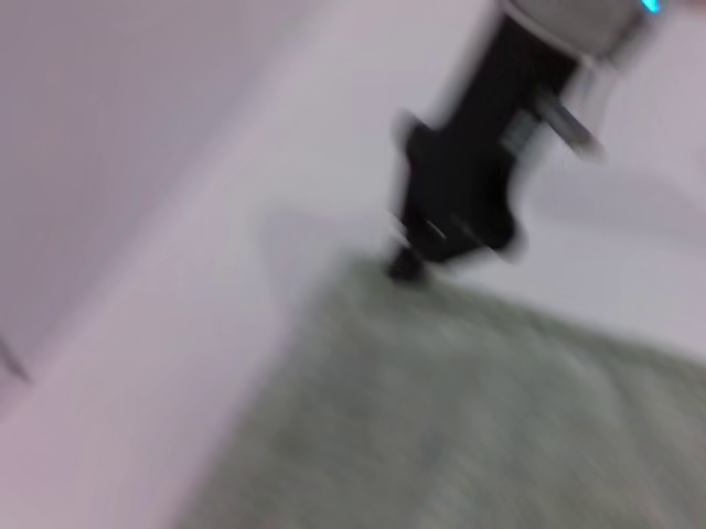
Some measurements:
From the lens, point x=545, y=317 is about 42.1 centimeters away.
Comparing the towel at x=496, y=431 with point x=213, y=131, the nearer to the camera is the towel at x=496, y=431.
The real-world distance between point x=111, y=514 and the towel at x=496, y=431 is approximately 20.4 centimeters.
From where the picture was taken, point x=608, y=461 is about 34.9 centimeters away.
The range from the camera to point x=85, y=222 is 43.7 centimeters.
